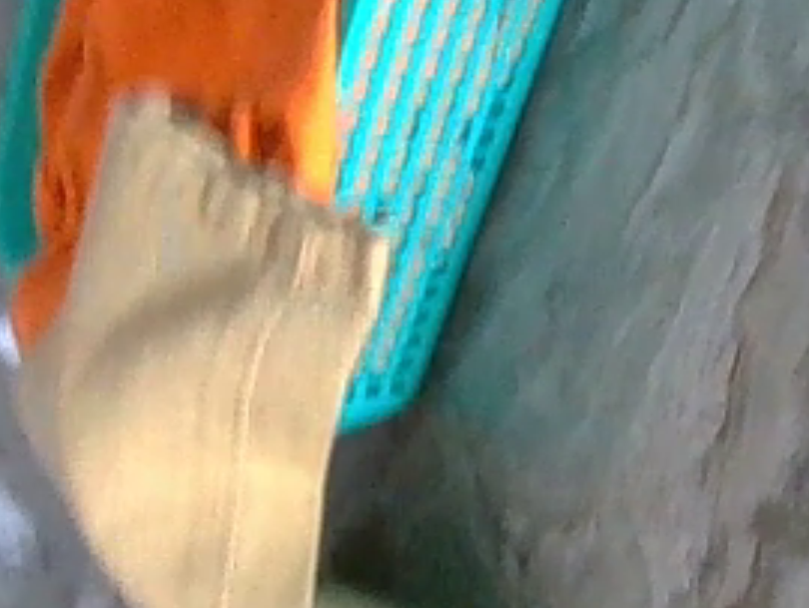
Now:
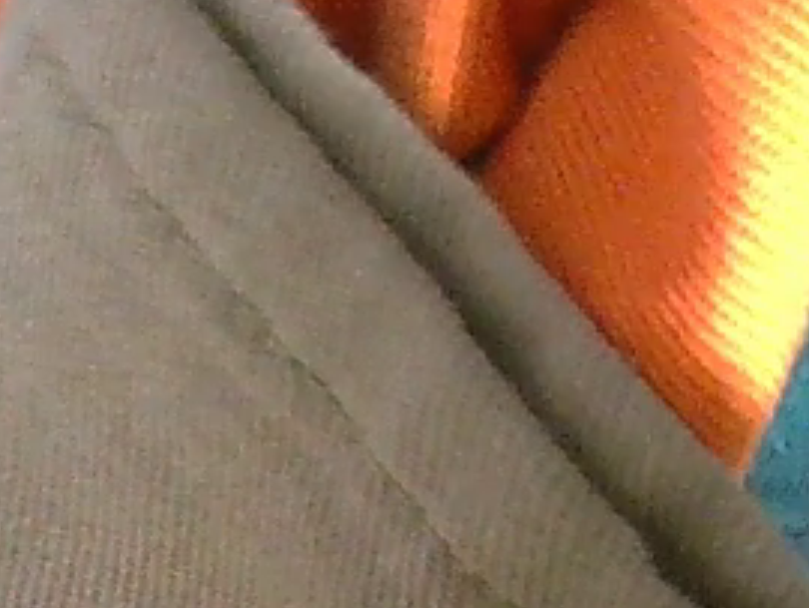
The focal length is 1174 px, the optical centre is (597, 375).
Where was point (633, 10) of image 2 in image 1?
[280, 121]
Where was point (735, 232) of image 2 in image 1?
[301, 161]
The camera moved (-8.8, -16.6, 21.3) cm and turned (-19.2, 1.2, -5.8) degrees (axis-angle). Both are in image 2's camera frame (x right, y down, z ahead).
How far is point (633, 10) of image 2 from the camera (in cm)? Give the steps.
Same point in image 1: (280, 121)
Lens distortion: small
Without the rotation = (280, 121) rotated by (19.2, -1.2, 5.8) degrees = (257, -384)
Parallax in y = -384 - 10 = -394 px
Pixels from centre = -384 - 375 = -759 px
Depth = (focal length · move down - pixels from centre · move ahead) / parallax = (1174 · (-16.6) - (-759) · 21.3) / (-394) = (-19488.4 - (-16166.7)) / (-394) = -3321.7 / (-394) = 8.4 cm
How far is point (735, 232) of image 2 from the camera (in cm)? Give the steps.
Same point in image 1: (301, 161)
Lens distortion: small
Without the rotation = (301, 161) rotated by (19.2, -1.2, 5.8) degrees = (281, -329)
Parallax in y = -329 - 232 = -561 px
Pixels from centre = -329 - 375 = -704 px
Depth = (focal length · move down - pixels from centre · move ahead) / parallax = (1174 · (-16.6) - (-704) · 21.3) / (-561) = (-19488.4 - (-14995.2)) / (-561) = -4493.2 / (-561) = 8.0 cm
